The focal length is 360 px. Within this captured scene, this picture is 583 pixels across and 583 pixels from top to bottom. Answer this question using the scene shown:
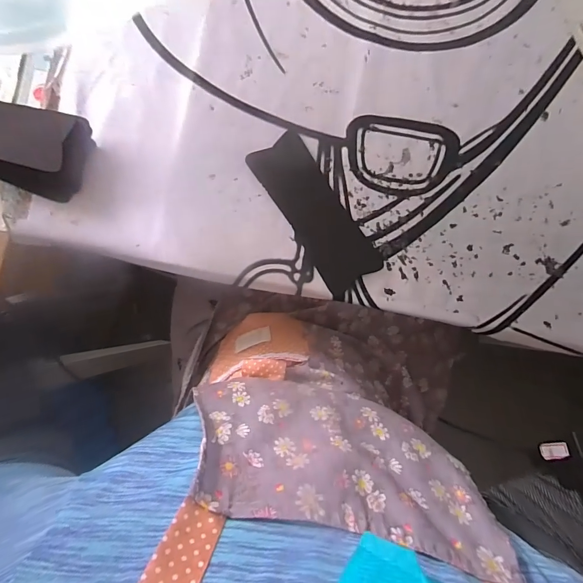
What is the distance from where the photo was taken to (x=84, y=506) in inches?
9.36

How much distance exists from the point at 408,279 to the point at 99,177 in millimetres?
382

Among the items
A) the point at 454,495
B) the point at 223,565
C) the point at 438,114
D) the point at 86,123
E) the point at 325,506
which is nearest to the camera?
the point at 223,565

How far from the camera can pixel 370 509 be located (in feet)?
0.858

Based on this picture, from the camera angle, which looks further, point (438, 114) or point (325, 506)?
point (438, 114)

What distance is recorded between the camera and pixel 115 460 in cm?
27.8

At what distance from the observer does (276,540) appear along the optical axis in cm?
22.7

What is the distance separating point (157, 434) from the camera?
0.978ft

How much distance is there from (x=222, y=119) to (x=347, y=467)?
39.2cm

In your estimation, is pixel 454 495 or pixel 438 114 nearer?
pixel 454 495

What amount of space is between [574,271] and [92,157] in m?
0.582

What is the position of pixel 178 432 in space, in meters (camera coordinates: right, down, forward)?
(-0.095, 0.119, 0.301)

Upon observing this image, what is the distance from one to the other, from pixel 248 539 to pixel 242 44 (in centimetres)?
50.4

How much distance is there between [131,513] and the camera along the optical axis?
232 mm

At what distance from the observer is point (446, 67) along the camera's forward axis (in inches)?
17.13

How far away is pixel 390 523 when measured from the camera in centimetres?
25.8

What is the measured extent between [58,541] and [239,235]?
0.306 metres

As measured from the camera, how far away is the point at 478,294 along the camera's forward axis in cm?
41.4

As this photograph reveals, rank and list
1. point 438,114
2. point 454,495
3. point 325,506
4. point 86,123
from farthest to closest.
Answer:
1. point 438,114
2. point 86,123
3. point 454,495
4. point 325,506

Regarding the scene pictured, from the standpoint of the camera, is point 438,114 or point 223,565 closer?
point 223,565

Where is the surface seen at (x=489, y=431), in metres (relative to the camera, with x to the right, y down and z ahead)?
(0.344, 0.243, 0.620)

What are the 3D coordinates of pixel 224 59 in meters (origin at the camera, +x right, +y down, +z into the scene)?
(-0.081, -0.281, 0.432)

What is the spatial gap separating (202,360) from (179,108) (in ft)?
1.156
